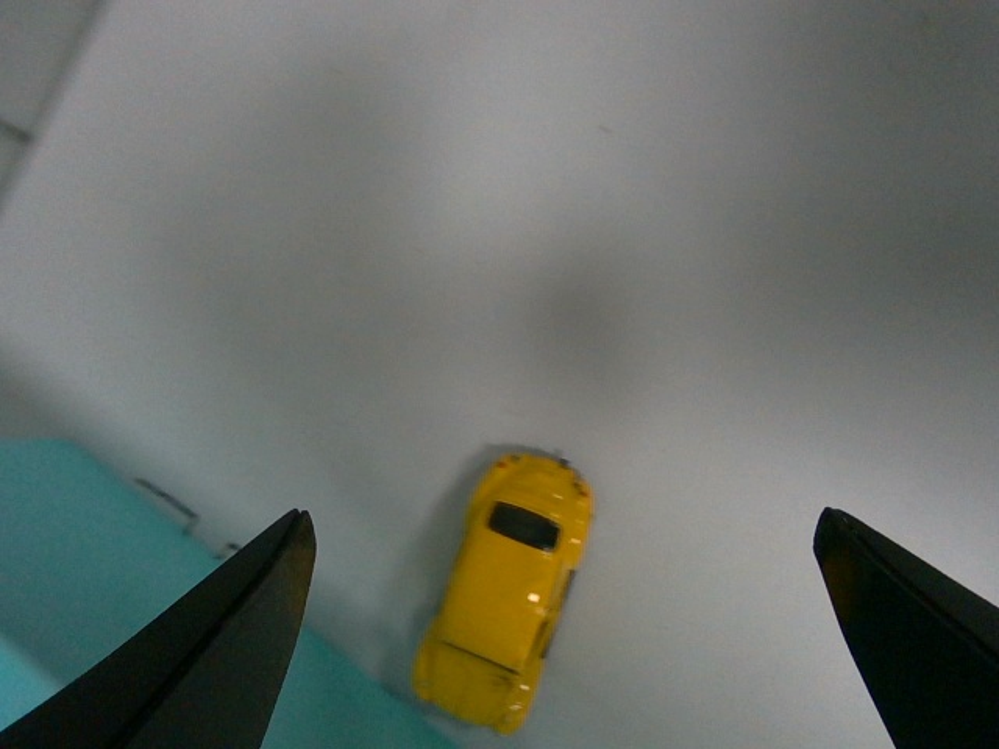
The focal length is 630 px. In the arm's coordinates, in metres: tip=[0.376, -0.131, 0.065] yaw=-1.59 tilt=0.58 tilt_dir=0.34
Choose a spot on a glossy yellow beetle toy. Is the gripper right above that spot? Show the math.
Glossy yellow beetle toy: at (509, 609)
Spot straight below the gripper: (598, 447)
Gap right in the image ≈ -0.026 m
Gap up in the image ≈ -0.052 m
Image right, in the arm's axes = (cos(yaw), sin(yaw)) = (cos(-1.59), sin(-1.59)) = (-0.019, -1.000)
Image up, in the arm's axes = (-sin(yaw), cos(yaw)) = (1.000, -0.019)
Move = gap right · image right + gap up · image up = -0.026 · (-0.019, -1.000) + (-0.052) · (1.000, -0.019) = (-0.052, 0.027) m
New position = tip + move = (0.376, -0.131) + (-0.052, 0.027) = (0.324, -0.104) m
Distance to move = √((-0.052)² + 0.027²) = 0.059 m
Lined up (within 0.02 m)? 0.059 ≥ 0.02, so no
